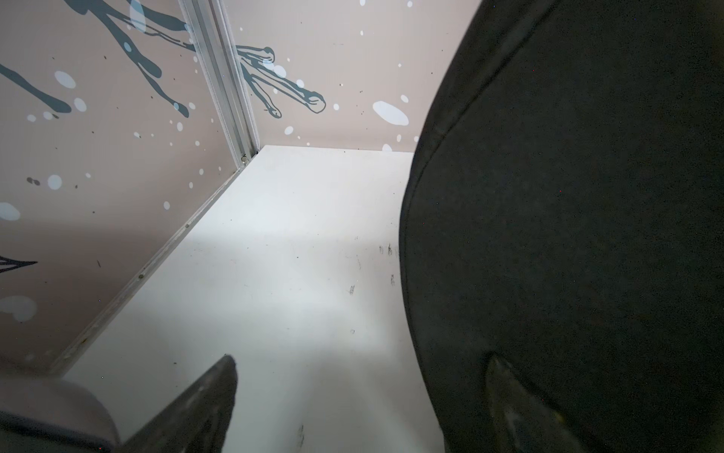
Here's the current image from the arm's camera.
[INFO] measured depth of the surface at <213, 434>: 8.2cm.
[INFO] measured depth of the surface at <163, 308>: 22.8cm.
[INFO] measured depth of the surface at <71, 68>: 23.9cm.
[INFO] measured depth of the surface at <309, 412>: 17.0cm.
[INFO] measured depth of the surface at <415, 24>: 36.1cm.
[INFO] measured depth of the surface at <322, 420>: 16.6cm.
